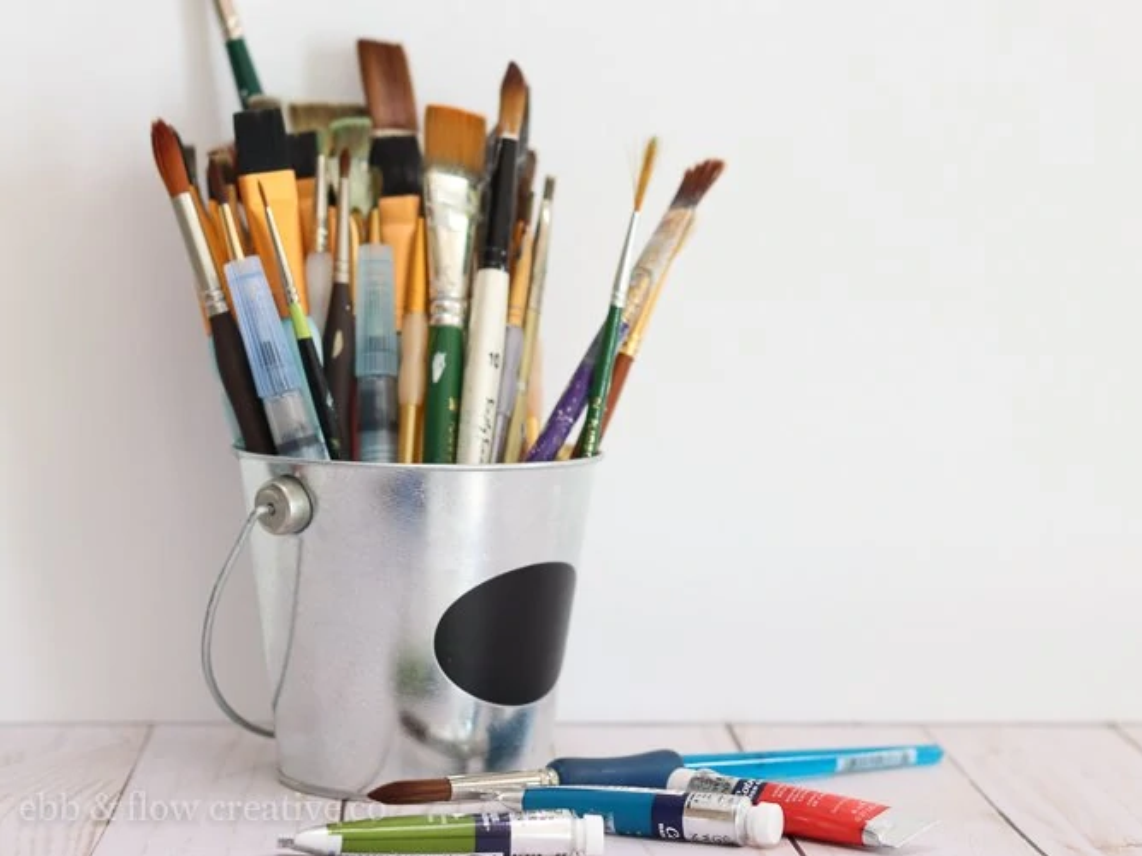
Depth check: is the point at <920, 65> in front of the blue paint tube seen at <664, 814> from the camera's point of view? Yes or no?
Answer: No.
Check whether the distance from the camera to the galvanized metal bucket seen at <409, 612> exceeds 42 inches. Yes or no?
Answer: No.
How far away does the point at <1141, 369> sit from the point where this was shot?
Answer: 99.3 centimetres.
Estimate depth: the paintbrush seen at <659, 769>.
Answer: 85.3 centimetres.
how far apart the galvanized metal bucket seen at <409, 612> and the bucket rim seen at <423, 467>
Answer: 5.3 centimetres.
